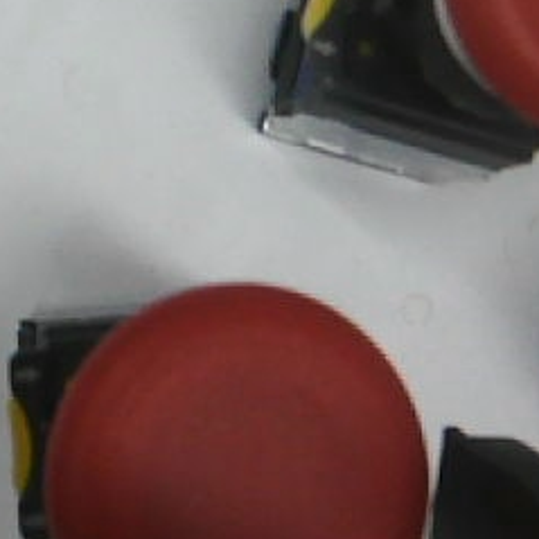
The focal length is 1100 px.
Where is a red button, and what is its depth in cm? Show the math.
Location: (237, 456)
Endpoints: (46, 483), (425, 483)
Apparent size = 425 − 46 = 379 px
Actual size ≈ 3.8 cm
Distance from the camera = focal length × actual size / apparent size = 1100 × 3.8 / 379 = 11.0 cm
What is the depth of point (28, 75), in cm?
18.1
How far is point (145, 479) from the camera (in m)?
0.106
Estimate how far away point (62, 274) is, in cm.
18.1
